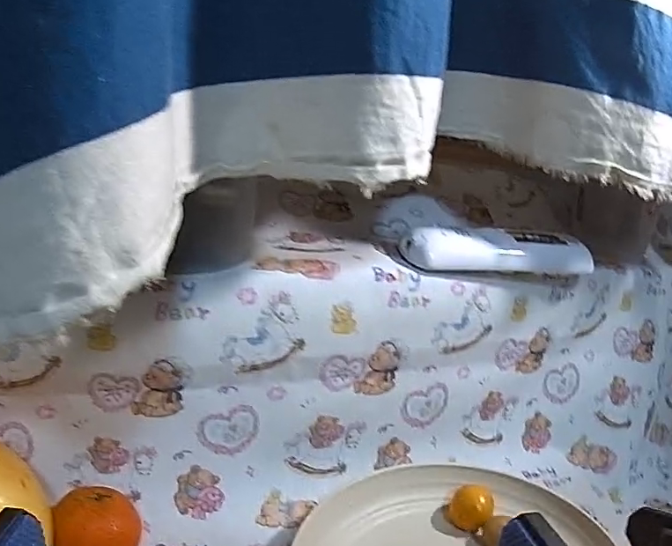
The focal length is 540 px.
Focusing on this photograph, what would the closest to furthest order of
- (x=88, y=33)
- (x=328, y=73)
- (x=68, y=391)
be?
(x=88, y=33)
(x=328, y=73)
(x=68, y=391)

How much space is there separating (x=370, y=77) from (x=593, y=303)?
274 millimetres

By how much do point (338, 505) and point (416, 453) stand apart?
89 millimetres

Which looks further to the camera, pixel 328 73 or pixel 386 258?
pixel 386 258

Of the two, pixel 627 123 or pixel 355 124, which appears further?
pixel 627 123

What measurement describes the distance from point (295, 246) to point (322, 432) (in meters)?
0.119

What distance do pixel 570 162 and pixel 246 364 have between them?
0.224 metres

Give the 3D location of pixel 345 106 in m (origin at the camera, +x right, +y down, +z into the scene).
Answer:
(0.005, -0.069, 0.218)

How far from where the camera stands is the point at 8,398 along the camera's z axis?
24.3cm

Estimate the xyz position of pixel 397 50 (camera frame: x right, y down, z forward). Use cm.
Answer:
(2.7, -9.4, 21.3)

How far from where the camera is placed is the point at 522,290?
35.4 cm

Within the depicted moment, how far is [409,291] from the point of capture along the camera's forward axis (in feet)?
1.048

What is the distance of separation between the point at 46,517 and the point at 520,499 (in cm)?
28.4

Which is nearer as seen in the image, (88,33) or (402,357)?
(88,33)

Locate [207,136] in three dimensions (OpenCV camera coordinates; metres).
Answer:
(-0.054, -0.060, 0.225)

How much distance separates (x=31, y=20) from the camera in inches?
4.78

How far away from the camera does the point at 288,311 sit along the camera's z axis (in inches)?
11.45

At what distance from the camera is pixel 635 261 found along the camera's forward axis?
425 millimetres

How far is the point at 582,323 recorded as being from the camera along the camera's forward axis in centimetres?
39.3

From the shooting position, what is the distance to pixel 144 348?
26.3 centimetres

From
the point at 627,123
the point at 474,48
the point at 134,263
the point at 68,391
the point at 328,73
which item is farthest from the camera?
the point at 474,48

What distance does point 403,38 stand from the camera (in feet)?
0.699

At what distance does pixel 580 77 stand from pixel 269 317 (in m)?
0.230
